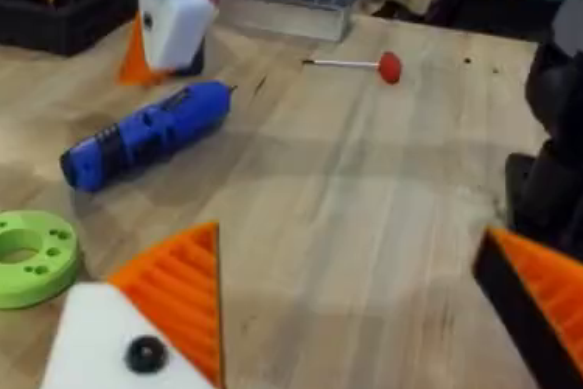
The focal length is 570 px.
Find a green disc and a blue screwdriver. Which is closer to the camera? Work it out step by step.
Green disc: pixel (13, 254), depth ≈ 42.0 cm
Blue screwdriver: pixel (159, 129), depth ≈ 52.0 cm
Depths: 42.0 < 52.0
Closer to the camera: green disc
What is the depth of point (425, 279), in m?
0.42
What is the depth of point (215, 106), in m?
0.57
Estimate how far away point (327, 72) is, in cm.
73.0
